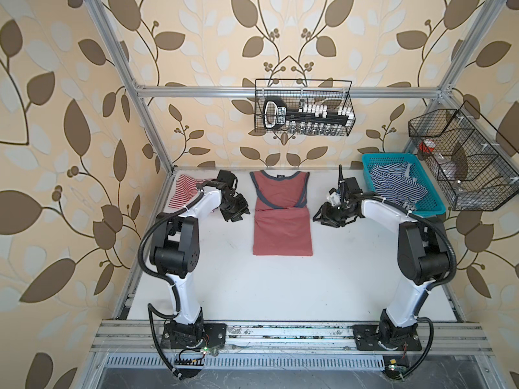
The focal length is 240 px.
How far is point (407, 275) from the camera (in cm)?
53.7
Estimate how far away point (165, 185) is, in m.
1.227
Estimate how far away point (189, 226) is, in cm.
51.9
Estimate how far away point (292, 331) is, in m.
0.769
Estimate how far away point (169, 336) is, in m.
0.750
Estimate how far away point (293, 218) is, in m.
1.022
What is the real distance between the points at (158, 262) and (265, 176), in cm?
73.5
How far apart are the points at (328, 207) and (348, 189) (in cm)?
11.0
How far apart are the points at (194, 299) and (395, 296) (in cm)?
53.3
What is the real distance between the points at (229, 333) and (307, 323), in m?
0.253
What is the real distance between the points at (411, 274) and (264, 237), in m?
0.544
